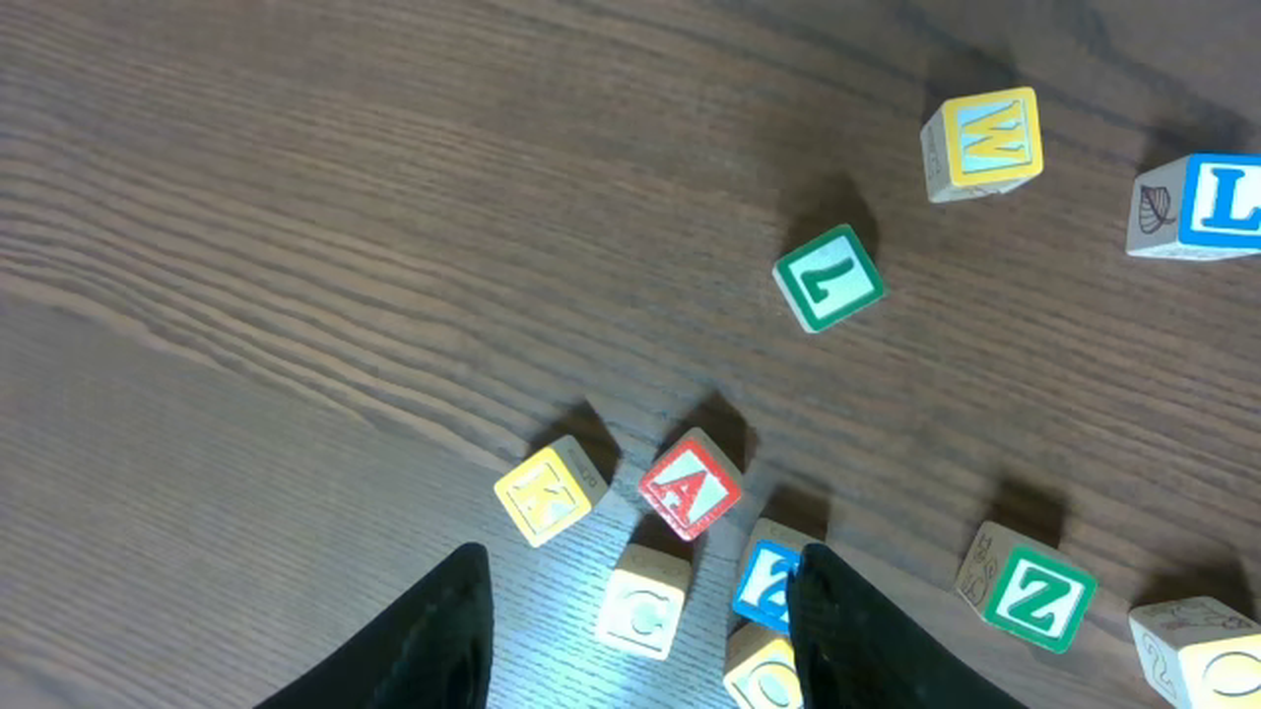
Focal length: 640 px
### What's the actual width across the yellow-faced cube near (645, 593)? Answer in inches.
Around 1.1 inches across.

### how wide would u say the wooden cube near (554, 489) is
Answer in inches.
It's about 1.5 inches across.

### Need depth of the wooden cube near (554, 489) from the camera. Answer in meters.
Roughly 0.249 meters.

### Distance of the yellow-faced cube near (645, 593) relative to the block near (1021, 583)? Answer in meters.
Straight line: 0.133 meters.

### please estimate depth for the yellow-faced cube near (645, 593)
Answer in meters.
About 0.244 meters from the camera.

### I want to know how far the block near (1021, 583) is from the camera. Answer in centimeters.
It's roughly 22.1 centimeters from the lens.

